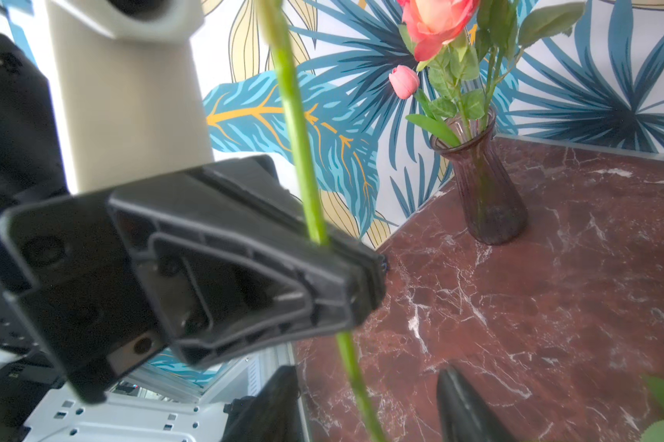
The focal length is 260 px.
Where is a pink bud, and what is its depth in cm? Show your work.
Position in the image: (403, 78)
Edge pixels: (393, 70), (415, 92)
Span in the image = √((415 - 393)² + (92 - 70)²) = 31 px
Physical span ≈ 4.3 cm
Distance = focal length × physical span / span in the image = 260 × 4.3 / 31 = 36.1 cm
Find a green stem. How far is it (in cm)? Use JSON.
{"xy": [318, 231], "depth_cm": 6.8}
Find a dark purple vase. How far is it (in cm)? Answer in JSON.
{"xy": [494, 207], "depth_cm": 44.3}
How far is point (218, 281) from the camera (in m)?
0.092
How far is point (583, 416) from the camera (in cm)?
29.1
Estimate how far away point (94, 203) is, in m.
0.079
